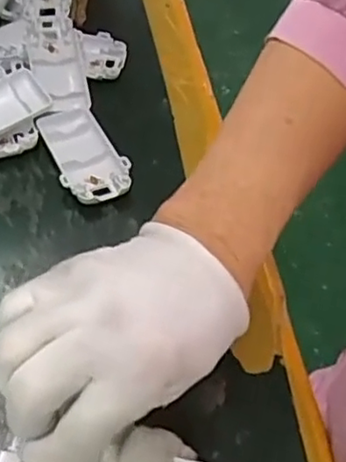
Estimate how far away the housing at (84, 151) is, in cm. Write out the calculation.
Opposite edges: (68, 110), (107, 201)
Real size ~ 7.5 cm
Size in the image = sqrt((107 - 68)**2 + (201 - 110)**2) = 99 px
Focal length ~ 630 px
Depth = focal length * real size / size in the image = 630 * 7.5 / 99 = 47.7 cm
